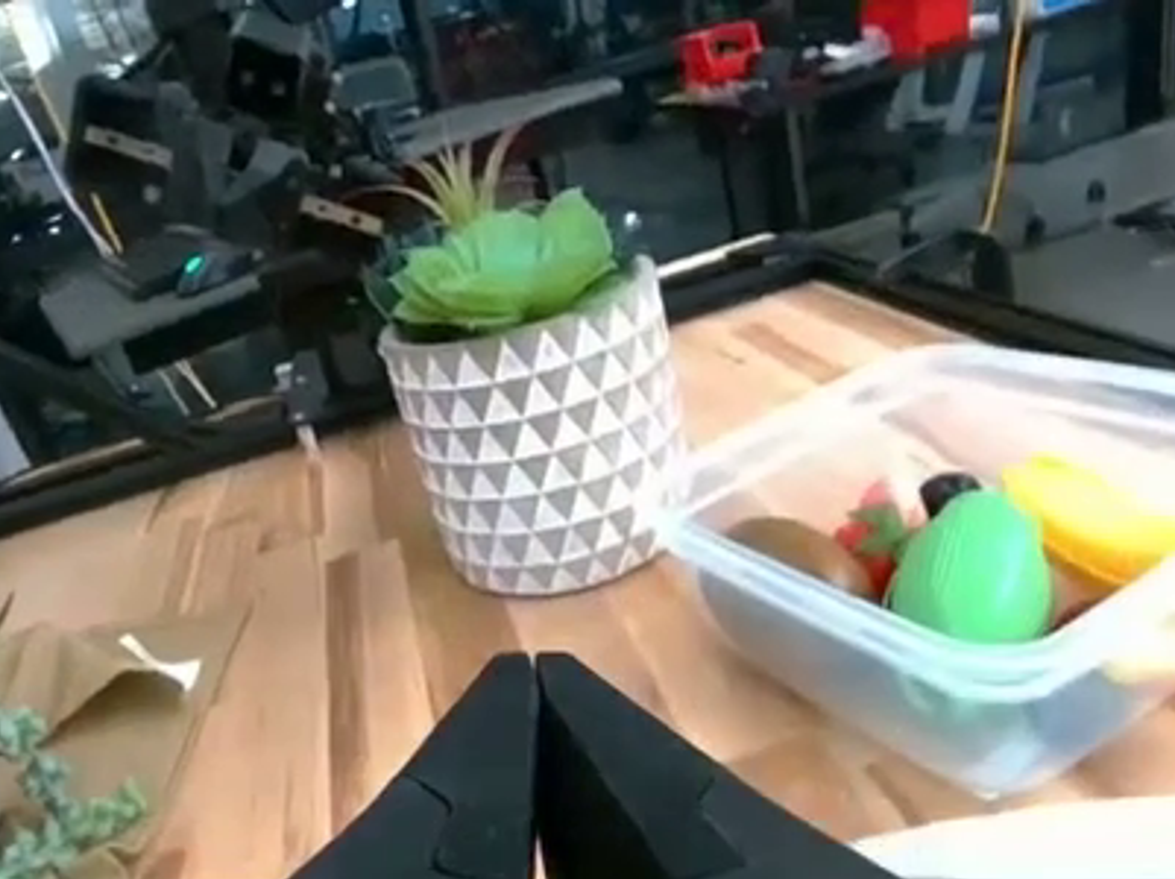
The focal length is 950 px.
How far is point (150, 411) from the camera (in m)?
0.73
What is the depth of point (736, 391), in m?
0.60
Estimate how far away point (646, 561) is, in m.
0.44
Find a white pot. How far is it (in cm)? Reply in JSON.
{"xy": [540, 405], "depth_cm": 39.6}
